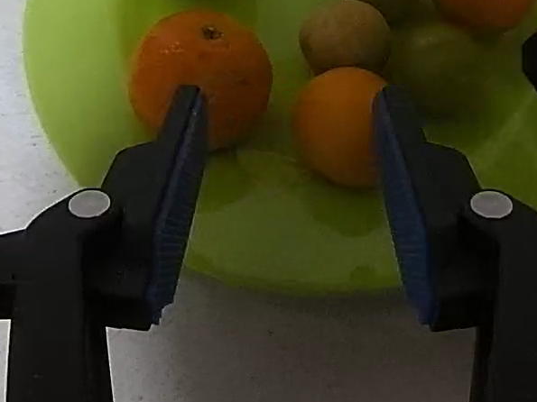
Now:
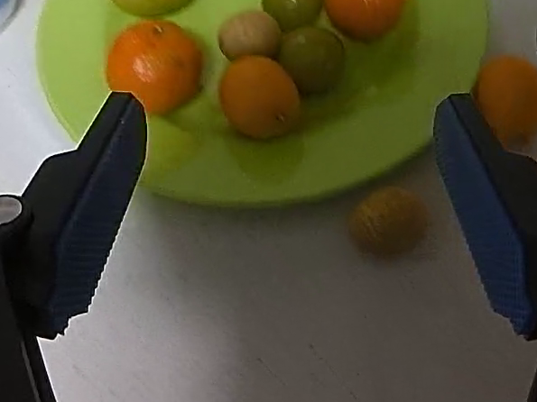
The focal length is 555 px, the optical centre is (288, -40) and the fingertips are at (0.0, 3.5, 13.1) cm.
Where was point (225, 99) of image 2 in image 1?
[304, 127]
